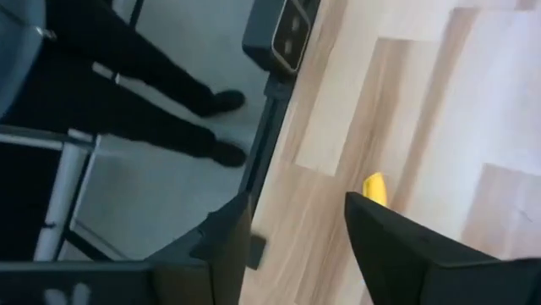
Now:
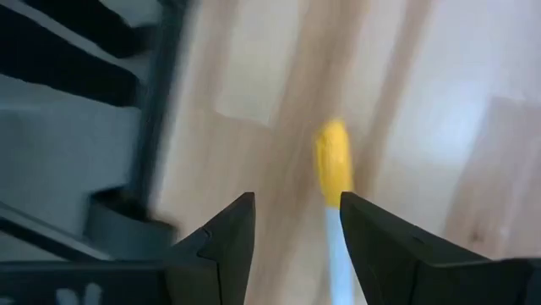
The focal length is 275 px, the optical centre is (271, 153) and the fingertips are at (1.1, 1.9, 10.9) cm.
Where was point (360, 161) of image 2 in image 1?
[393, 203]
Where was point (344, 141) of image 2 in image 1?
[382, 185]
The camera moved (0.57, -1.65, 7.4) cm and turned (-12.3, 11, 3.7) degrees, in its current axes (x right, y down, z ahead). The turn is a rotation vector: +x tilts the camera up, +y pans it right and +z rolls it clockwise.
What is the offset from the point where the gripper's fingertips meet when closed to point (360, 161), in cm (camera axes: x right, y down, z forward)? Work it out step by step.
In image 1: (393, 203)
Lens distortion: small
Without the rotation = (393, 203) rotated by (12.3, -11, -3.7) degrees = (334, 136)
Disparity in x = 334 - 360 = -26 px
Pixels from centre = 334 - 271 = 63 px
Depth = (focal length * move right - pixels from centre * move ahead) / disparity = (275 * 0.57 - 63 * 7.4) / (-26) = (156.75 - 466.2) / (-26) = -309.45 / (-26) = 11.9 cm
Right of the camera = (x - centre x) * depth / focal length = (360 - 271) * 11.9 / 275 = 3.9 cm
Down from the camera = (y - centre y) * depth / focal length = (161 - 153) * 11.9 / 275 = 0.3 cm
From the fingertips = (right, down, depth) - fingertips = (3.9, 0.3, 11.9) - (1.1, 1.9, 10.9) = (2.8, -1.6, 1.0) cm
Would the fingertips close on that exact spot? maybe
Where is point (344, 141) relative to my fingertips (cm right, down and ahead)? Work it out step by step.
In image 1: (382, 185)
Lens distortion: small, but the shift is too small to rely on once the turn is undone
Depth by eye ~ 12.3 cm
Right of the camera = (x - centre x) * depth / focal length = (344 - 271) * 12.3 / 275 = 3.3 cm
Down from the camera = (y - centre y) * depth / focal length = (141 - 153) * 12.3 / 275 = -0.5 cm
From the fingertips = (right, down, depth) - fingertips = (3.3, -0.5, 12.3) - (1.1, 1.9, 10.9) = (2.2, -2.4, 1.4) cm
Would the fingertips close on that exact spot? no
